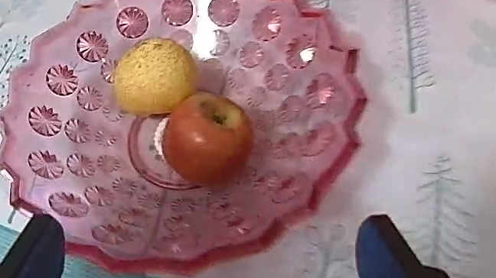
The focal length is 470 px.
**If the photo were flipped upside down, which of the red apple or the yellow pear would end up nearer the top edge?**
the red apple

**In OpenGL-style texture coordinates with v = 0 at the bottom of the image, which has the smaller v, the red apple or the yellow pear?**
the red apple

